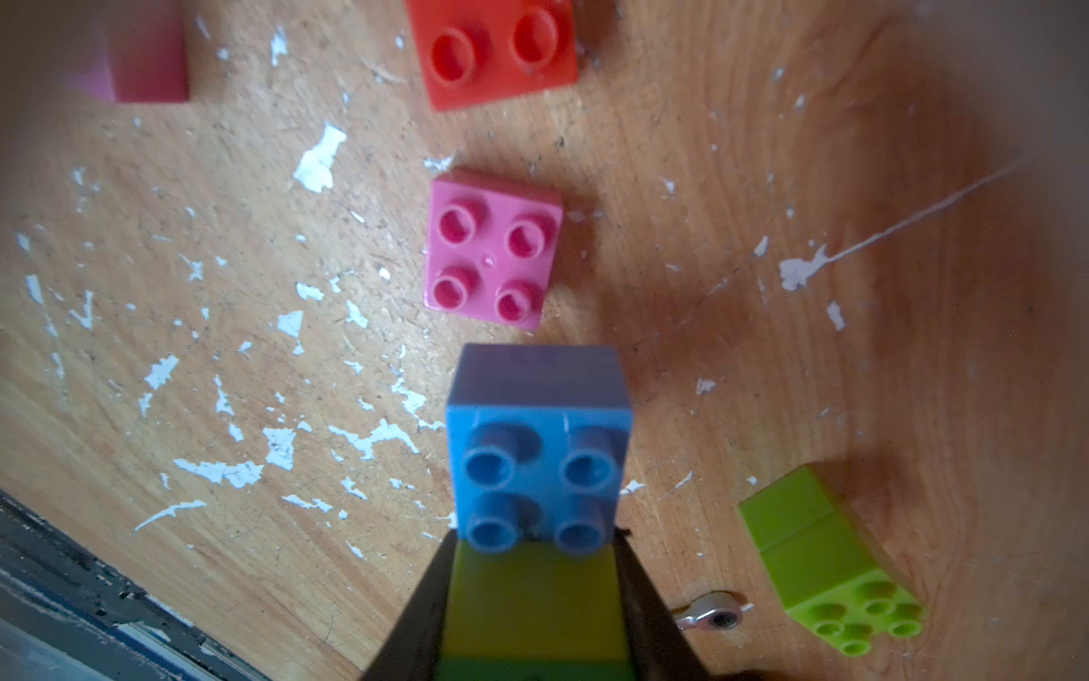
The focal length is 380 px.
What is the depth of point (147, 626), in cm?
23.6
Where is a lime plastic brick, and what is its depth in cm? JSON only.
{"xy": [535, 606], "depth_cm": 6.7}
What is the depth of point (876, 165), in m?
0.10
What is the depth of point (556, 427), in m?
0.07
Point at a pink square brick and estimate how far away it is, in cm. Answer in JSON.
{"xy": [493, 223], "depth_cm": 9.1}
